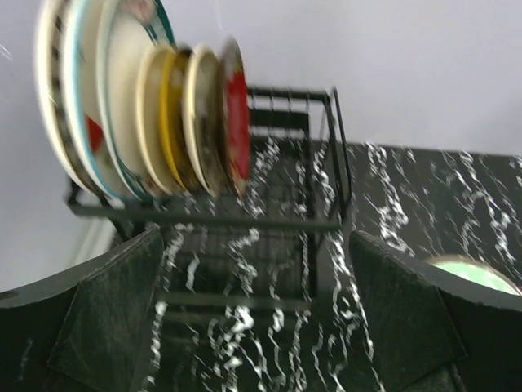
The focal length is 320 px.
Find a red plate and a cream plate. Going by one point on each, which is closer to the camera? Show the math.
Red plate: pixel (232, 158), depth ≈ 31.0 cm
Cream plate: pixel (151, 67), depth ≈ 27.6 cm
Comparison: 27.6 < 31.0
Answer: cream plate
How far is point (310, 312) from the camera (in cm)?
49.1
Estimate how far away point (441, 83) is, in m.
0.607
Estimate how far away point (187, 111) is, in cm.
26.7
